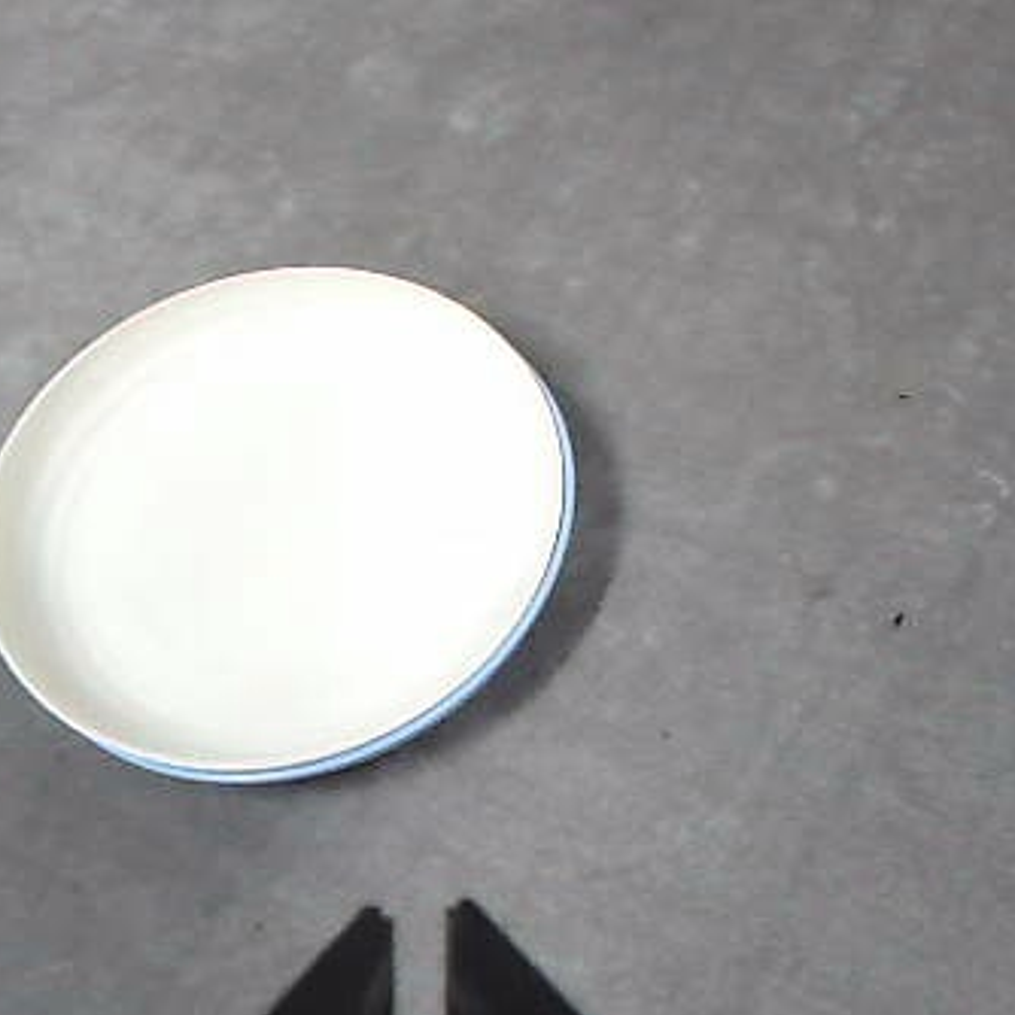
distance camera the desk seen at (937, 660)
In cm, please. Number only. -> 41
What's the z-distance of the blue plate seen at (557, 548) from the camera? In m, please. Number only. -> 0.43
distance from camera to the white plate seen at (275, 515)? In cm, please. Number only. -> 49
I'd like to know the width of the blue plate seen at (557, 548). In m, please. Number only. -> 0.20
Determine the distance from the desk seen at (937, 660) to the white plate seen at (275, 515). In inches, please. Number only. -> 9
